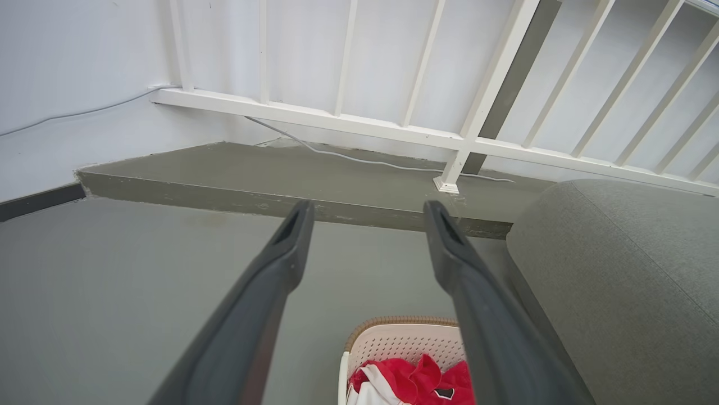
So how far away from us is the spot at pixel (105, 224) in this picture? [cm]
62.4
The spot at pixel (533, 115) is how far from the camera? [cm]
97.9
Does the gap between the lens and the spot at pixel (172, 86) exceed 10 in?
Yep
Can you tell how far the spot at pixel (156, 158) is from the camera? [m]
0.738
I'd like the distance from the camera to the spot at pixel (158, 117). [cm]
70.2
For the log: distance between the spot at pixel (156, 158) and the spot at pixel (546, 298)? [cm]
99.7
